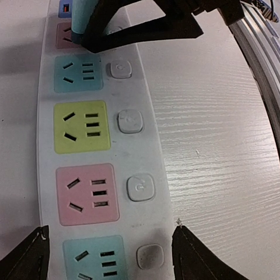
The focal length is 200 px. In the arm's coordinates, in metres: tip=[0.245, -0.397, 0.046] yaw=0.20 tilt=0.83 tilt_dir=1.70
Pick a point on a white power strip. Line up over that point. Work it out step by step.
White power strip: at (105, 175)
Spot straight below the gripper: (110, 237)
Error right in the picture ≈ -0.003 m
Error up in the picture ≈ 0.035 m
Picture right, in the arm's axes = (cos(yaw), sin(yaw)) = (cos(0.20), sin(0.20)) = (0.980, 0.199)
Picture up, in the arm's axes = (-sin(yaw), cos(yaw)) = (-0.199, 0.980)
Move = error right * picture right + error up * picture up = -0.003 * (0.980, 0.199) + 0.035 * (-0.199, 0.980) = (-0.010, 0.034) m
New position = tip + move = (0.245, -0.397) + (-0.010, 0.034) = (0.235, -0.363) m
Length of the move = sqrt((-0.010)^2 + 0.034^2) = 0.035 m
Lined up before the move (within 0.02 m)? 0.035 >= 0.02, so no
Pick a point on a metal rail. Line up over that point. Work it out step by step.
Metal rail: at (274, 116)
Spot straight below the gripper: (110, 237)
Error right in the picture ≈ 0.196 m
Error up in the picture ≈ 0.102 m
Picture right, in the arm's axes = (cos(yaw), sin(yaw)) = (cos(0.20), sin(0.20)) = (0.980, 0.199)
Picture up, in the arm's axes = (-sin(yaw), cos(yaw)) = (-0.199, 0.980)
Move = error right * picture right + error up * picture up = 0.196 * (0.980, 0.199) + 0.102 * (-0.199, 0.980) = (0.172, 0.139) m
New position = tip + move = (0.245, -0.397) + (0.172, 0.139) = (0.417, -0.258) m
Length of the move = sqrt(0.172^2 + 0.139^2) = 0.221 m
Lined up before the move (within 0.02 m)? 0.221 >= 0.02, so no
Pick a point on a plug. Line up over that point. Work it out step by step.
Plug: at (80, 17)
Spot straight below the gripper: (110, 237)
Error right in the picture ≈ -0.023 m
Error up in the picture ≈ 0.136 m
Picture right, in the arm's axes = (cos(yaw), sin(yaw)) = (cos(0.20), sin(0.20)) = (0.980, 0.199)
Picture up, in the arm's axes = (-sin(yaw), cos(yaw)) = (-0.199, 0.980)
Move = error right * picture right + error up * picture up = -0.023 * (0.980, 0.199) + 0.136 * (-0.199, 0.980) = (-0.050, 0.129) m
New position = tip + move = (0.245, -0.397) + (-0.050, 0.129) = (0.195, -0.268) m
Length of the move = sqrt((-0.050)^2 + 0.129^2) = 0.138 m
Lined up before the move (within 0.02 m)? 0.138 >= 0.02, so no
